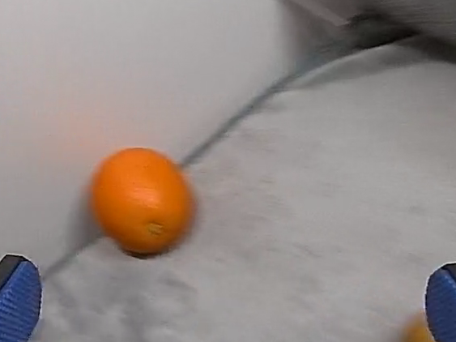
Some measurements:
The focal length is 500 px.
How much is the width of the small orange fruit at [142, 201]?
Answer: 6.8 cm.
